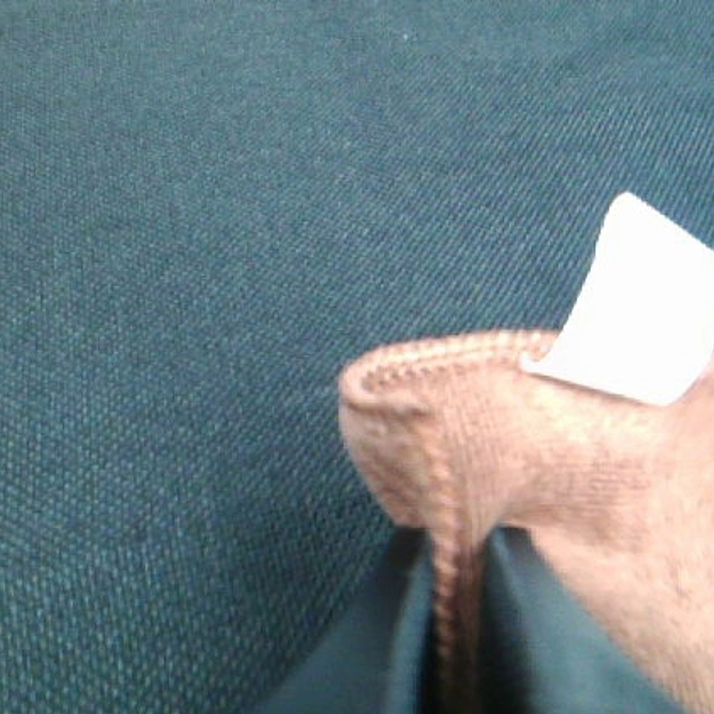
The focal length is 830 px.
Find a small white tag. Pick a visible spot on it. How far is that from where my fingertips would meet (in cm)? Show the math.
Where the fingertips would meet: at (454, 588), depth ≈ 12.1 cm
Small white tag: at (637, 339), depth ≈ 17.8 cm
Ahead = object depth - fingertip depth = 17.8 - 12.1 = 5.7 cm
Right of the fingertips ≈ 3.9 cm
Down from the fingertips ≈ -3.8 cm
Straight-line distance = sqrt(ahead^2 + right^2 + down^2) = sqrt(5.7^2 + 3.9^2 + (-3.8)^2) = 7.9 cm
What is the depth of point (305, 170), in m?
0.226
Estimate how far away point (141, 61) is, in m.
0.255
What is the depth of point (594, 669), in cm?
8.1
